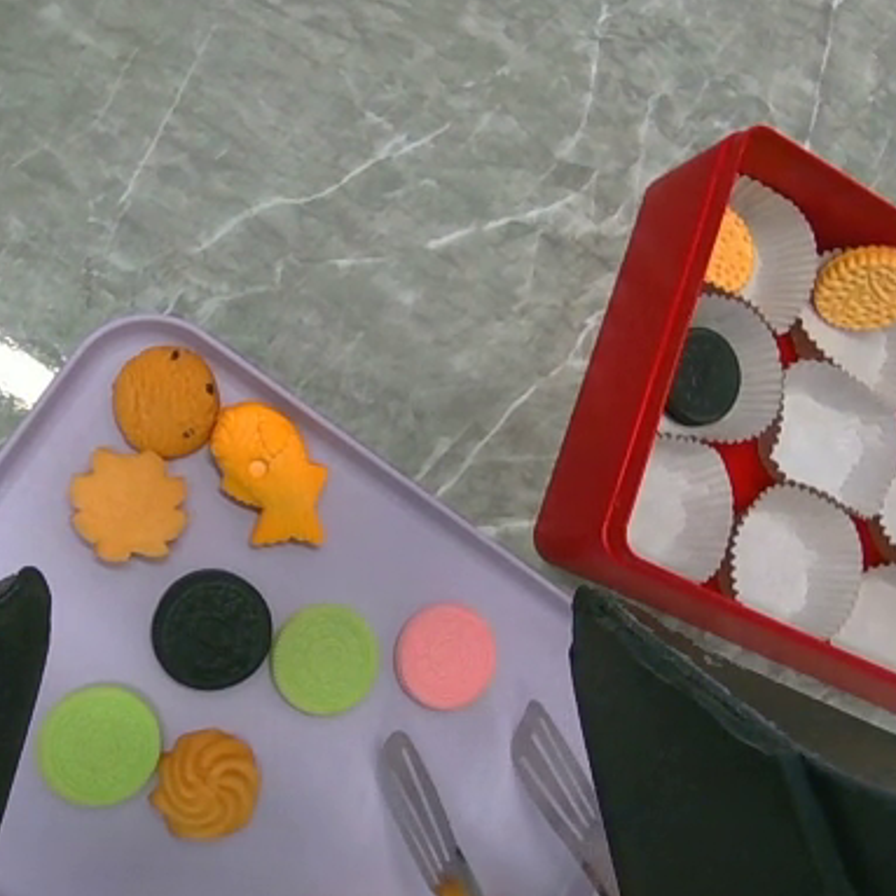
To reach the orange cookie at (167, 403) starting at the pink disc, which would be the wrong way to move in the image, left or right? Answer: Right
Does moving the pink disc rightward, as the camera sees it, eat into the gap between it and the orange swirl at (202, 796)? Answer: No
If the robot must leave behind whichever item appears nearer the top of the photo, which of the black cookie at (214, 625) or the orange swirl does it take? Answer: The orange swirl
